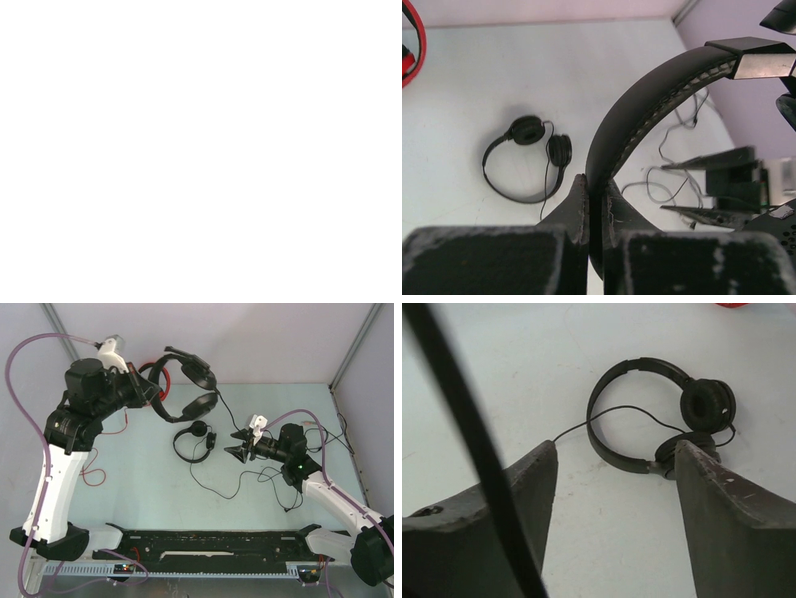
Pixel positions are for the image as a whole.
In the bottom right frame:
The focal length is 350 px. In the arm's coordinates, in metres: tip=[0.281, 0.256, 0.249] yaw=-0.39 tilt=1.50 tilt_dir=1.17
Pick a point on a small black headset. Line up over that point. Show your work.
Small black headset: pixel (706, 404)
Where the gripper would land: (583, 562)
Error right in the picture ~ 0.134 m
Error up in the picture ~ 0.165 m
Picture right, in the arm's axes = (cos(yaw), sin(yaw)) = (cos(-0.39), sin(-0.39)) = (0.925, -0.380)
Picture up, in the arm's axes = (-sin(yaw), cos(yaw)) = (0.380, 0.925)
Move = error right * picture right + error up * picture up = 0.134 * (0.925, -0.380) + 0.165 * (0.380, 0.925) = (0.187, 0.102) m
New position = tip + move = (0.281, 0.256) + (0.187, 0.102) = (0.468, 0.358) m
Length of the move = sqrt(0.187**2 + 0.102**2) = 0.213 m
Lined up to begin with (within 0.02 m)? 0.213 >= 0.02, so no
